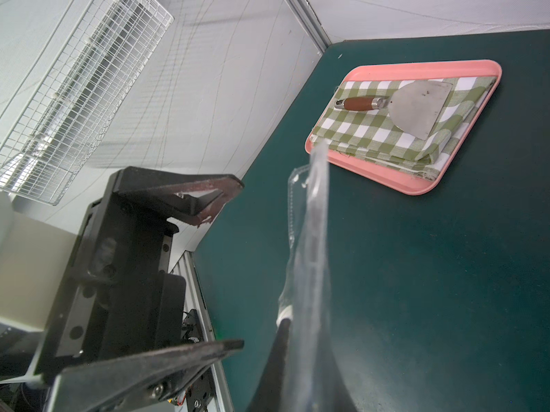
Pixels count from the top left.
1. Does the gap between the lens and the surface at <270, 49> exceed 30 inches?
No
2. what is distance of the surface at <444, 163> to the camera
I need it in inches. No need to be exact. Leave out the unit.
12
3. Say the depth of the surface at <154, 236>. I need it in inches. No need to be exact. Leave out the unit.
7
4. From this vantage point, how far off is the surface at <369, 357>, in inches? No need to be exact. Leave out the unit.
11
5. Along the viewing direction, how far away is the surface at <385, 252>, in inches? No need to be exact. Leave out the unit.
13
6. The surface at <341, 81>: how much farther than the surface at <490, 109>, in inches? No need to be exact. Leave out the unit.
10
